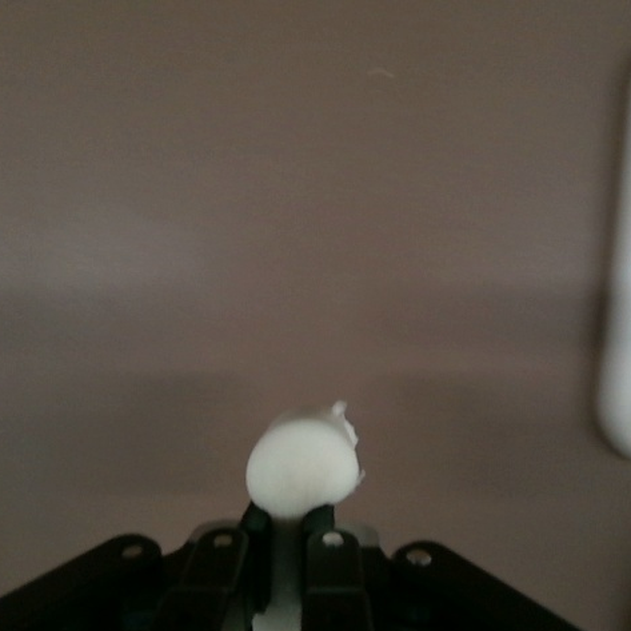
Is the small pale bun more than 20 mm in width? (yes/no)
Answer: yes
